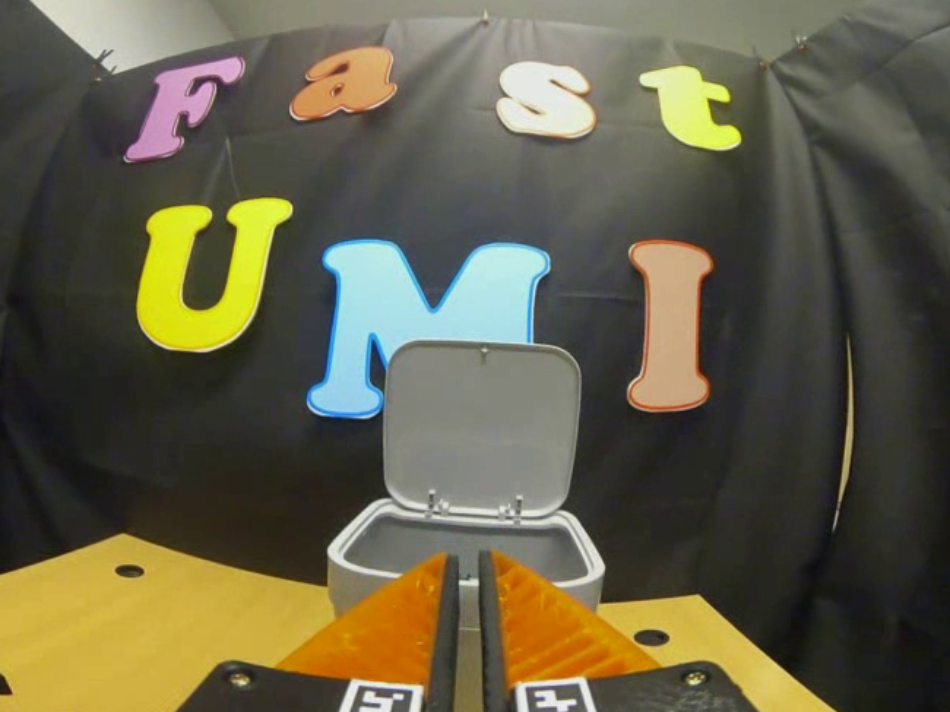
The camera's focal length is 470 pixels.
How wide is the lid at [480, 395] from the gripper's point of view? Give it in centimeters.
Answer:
18.8 cm
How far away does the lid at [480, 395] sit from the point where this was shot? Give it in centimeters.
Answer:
43.9 cm
